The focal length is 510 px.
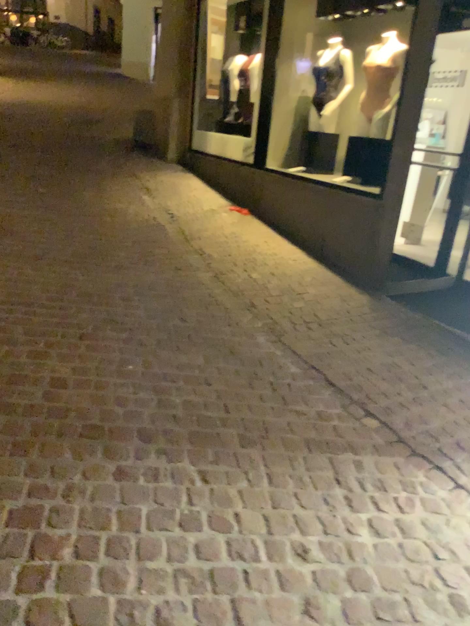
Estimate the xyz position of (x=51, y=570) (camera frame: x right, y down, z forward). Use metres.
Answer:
(-0.51, 0.74, 1.45)

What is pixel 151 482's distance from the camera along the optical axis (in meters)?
1.84

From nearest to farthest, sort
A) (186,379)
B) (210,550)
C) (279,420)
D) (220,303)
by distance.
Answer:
(210,550), (279,420), (186,379), (220,303)

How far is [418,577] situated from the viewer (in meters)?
1.70

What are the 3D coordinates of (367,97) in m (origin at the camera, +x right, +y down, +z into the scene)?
(1.18, -1.85, 4.55)

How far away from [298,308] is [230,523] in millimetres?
2019

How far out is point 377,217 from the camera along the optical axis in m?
4.02

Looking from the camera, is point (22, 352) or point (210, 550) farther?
point (22, 352)

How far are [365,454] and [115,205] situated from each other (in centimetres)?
359

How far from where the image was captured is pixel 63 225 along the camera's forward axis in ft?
13.9

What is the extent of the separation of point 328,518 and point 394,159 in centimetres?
279

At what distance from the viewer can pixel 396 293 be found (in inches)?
158

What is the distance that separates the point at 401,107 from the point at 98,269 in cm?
245

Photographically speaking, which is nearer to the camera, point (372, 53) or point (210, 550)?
point (210, 550)

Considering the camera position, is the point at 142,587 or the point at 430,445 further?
the point at 430,445

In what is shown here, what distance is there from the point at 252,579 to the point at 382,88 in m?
4.09

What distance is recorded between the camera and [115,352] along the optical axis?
2.61 meters

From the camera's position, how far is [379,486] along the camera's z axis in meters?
2.09

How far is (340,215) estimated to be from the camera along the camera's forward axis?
174 inches

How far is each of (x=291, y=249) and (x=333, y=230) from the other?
422mm

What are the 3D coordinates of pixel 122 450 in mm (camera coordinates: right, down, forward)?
(-427, 550, 1964)

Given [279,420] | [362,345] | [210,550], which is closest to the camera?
[210,550]

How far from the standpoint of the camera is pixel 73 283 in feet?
10.7
